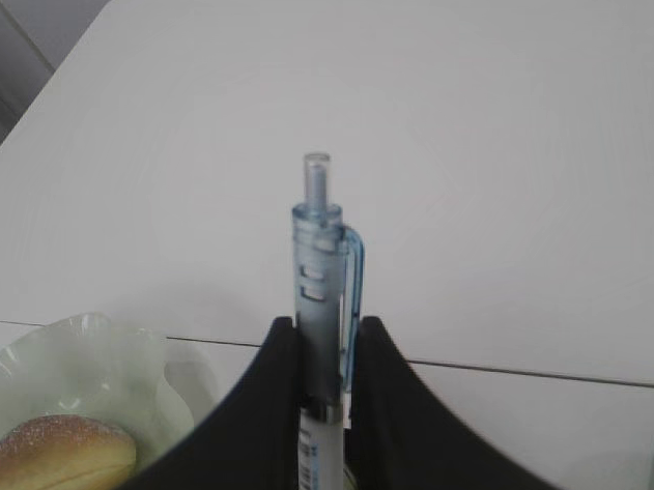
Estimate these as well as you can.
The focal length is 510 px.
From the viewpoint, the point at (532,79) is farther than the point at (371,276) by approximately 6.9 cm.
Measured from the camera, the farther of the point at (460,178) and the pen at (324,308) is the point at (460,178).
Taking the point at (18,202) as the reference, the point at (17,31) is farther away by 45.5 cm.
Of the point at (118,23) and the point at (614,77), the more distant from the viewpoint is the point at (118,23).
